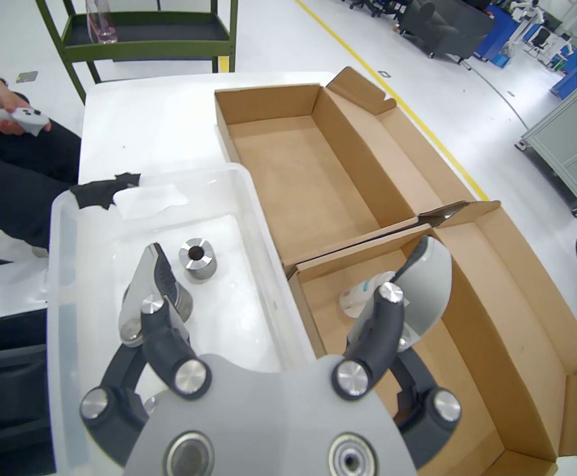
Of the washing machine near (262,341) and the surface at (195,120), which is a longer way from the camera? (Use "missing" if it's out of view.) missing
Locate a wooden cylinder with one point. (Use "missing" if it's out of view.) missing
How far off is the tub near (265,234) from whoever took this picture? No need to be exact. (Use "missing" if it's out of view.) 217 millimeters
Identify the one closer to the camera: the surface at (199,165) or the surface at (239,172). The surface at (239,172)
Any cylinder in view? Yes
